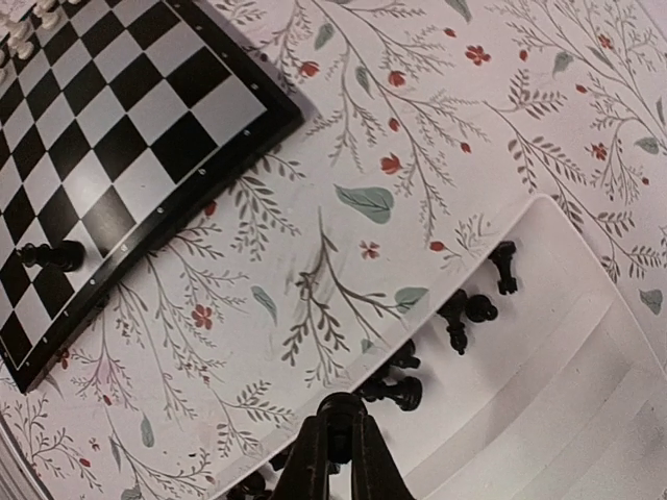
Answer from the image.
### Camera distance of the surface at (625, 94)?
19.4 centimeters.

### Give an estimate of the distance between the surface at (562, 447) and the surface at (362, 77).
27.7 centimeters.

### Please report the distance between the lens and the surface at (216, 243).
19.3 centimeters.

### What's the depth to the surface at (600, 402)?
18.3 centimeters.

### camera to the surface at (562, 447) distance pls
18.3 centimeters.

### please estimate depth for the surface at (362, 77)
19.6 centimeters.

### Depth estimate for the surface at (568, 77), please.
19.5 centimeters.

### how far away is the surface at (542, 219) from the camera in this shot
17.4 centimeters.

